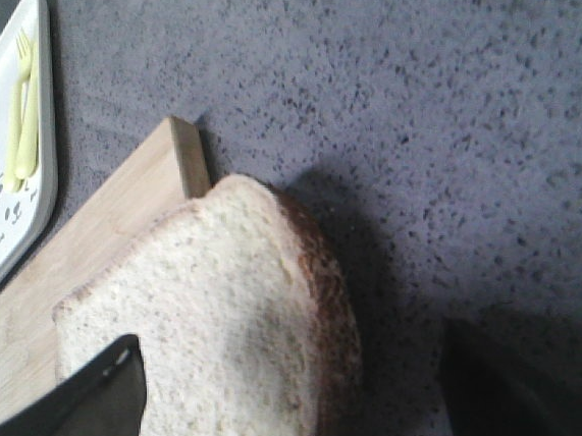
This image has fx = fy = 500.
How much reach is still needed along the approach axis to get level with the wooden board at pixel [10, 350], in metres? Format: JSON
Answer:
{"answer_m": 0.15}
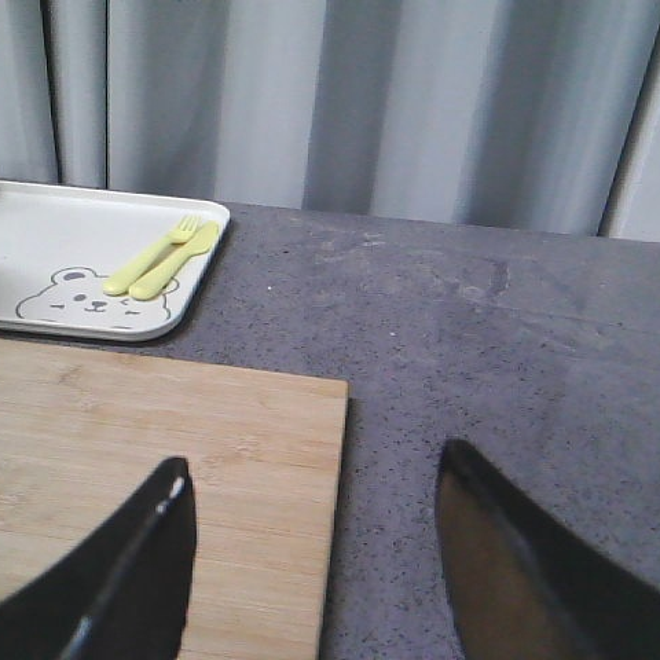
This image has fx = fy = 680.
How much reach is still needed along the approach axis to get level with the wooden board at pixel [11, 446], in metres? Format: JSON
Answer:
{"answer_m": 0.22}
